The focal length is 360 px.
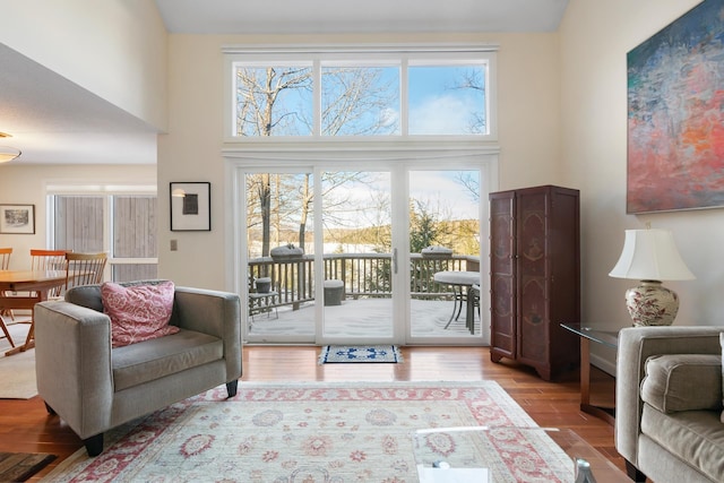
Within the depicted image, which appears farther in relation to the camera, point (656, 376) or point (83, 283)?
point (83, 283)

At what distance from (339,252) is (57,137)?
10.8 ft

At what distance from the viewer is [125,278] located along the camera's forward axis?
5379 millimetres

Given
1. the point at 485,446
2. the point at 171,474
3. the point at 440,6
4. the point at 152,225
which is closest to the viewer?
the point at 485,446

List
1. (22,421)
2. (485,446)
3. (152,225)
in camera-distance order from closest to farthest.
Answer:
(485,446), (22,421), (152,225)

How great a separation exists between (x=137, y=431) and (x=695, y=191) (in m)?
3.59

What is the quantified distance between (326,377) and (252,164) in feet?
7.36

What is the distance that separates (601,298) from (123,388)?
11.5 feet

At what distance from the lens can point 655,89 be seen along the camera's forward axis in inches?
94.3

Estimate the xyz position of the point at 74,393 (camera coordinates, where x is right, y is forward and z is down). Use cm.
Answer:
(-147, 182, 77)

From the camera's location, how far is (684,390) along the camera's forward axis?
4.70 ft

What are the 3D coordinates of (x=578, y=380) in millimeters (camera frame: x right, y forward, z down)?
(1718, 2834, 1103)

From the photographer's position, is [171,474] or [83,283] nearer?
[171,474]

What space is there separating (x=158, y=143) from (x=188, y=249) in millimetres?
1129

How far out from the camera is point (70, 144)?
413 centimetres

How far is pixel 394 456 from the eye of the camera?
1857 millimetres

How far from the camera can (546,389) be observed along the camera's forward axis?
268cm

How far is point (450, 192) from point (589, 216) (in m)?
1.27

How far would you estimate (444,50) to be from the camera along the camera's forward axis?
361cm

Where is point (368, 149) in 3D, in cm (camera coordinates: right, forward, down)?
(6, 365, -94)

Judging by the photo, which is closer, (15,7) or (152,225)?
(15,7)

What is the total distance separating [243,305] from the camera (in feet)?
12.5

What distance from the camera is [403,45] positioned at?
141 inches
